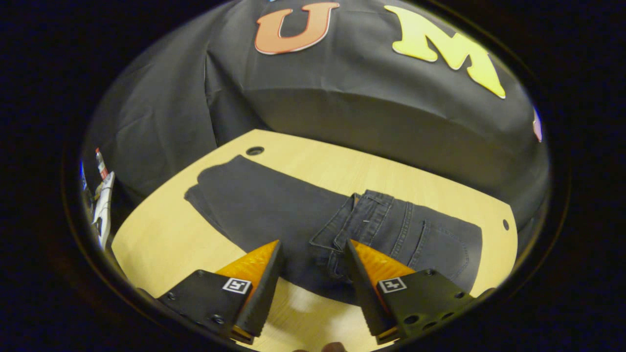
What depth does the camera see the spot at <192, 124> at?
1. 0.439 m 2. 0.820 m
1
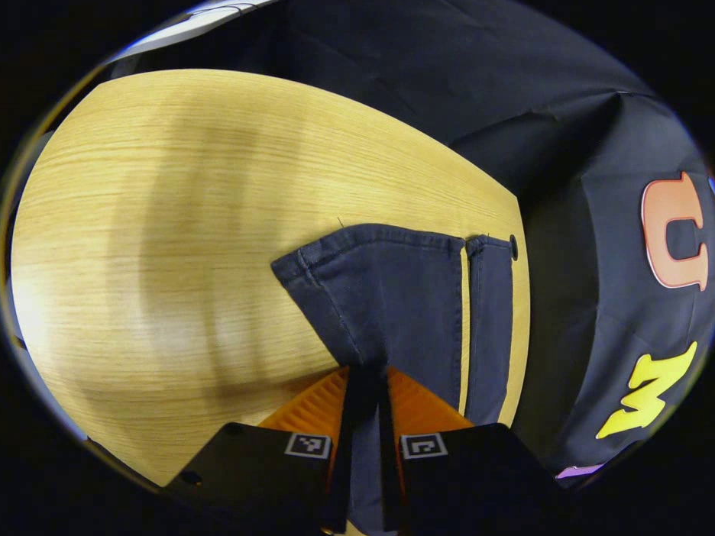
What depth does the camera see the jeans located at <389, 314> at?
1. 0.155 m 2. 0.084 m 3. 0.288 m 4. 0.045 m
1
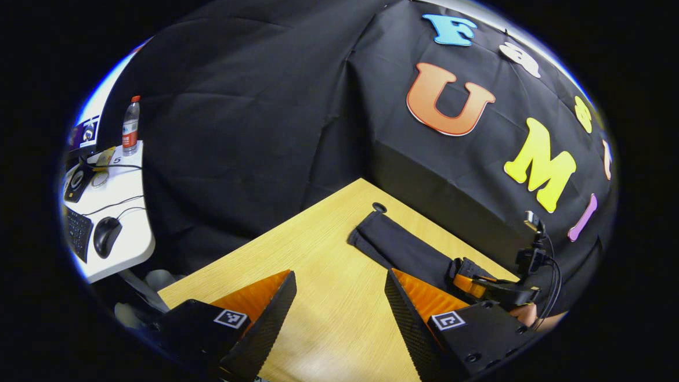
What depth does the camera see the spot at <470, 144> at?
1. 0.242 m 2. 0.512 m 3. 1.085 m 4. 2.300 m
2
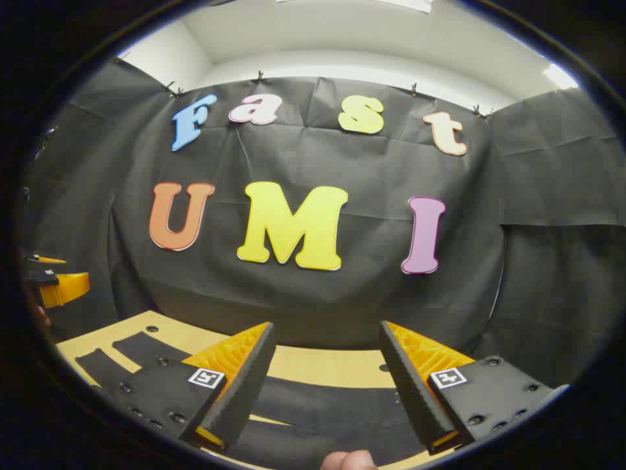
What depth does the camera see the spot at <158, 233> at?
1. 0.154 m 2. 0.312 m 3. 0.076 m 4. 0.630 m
4
